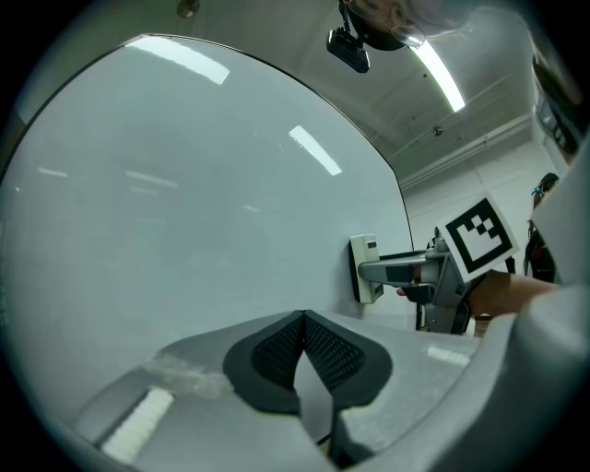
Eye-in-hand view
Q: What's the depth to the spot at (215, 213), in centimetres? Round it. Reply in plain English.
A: The z-distance from the camera to the spot at (215, 213) is 13 centimetres.
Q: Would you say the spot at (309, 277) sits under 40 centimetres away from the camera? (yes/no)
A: yes
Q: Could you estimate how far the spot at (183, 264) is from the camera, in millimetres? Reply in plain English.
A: The z-distance from the camera to the spot at (183, 264) is 101 millimetres.
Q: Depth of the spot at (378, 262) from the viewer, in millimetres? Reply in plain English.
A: The camera is separated from the spot at (378, 262) by 181 millimetres.
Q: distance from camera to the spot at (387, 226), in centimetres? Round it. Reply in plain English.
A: The distance from the camera to the spot at (387, 226) is 39 centimetres.
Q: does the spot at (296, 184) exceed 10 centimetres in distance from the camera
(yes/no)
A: yes
